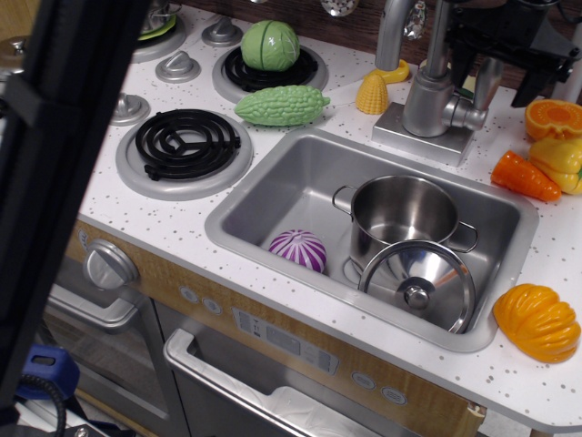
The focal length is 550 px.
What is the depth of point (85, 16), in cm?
14.4
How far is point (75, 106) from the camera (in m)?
0.15
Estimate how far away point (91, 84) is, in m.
0.15
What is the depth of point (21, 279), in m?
0.17
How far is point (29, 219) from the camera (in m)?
0.16
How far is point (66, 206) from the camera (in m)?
0.17
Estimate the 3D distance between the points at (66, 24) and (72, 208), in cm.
5.5
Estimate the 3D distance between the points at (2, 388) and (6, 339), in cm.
2.2
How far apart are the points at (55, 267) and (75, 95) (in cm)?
5.8
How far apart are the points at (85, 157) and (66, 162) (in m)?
0.006
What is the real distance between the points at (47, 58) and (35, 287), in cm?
7.2
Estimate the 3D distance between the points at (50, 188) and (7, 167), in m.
0.01
